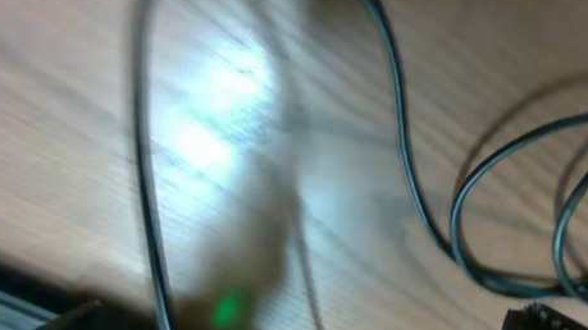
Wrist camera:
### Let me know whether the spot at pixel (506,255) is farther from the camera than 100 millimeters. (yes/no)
yes

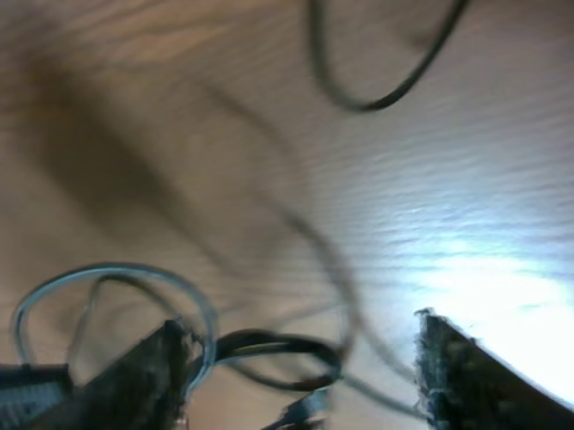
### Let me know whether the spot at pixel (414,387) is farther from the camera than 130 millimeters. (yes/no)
yes

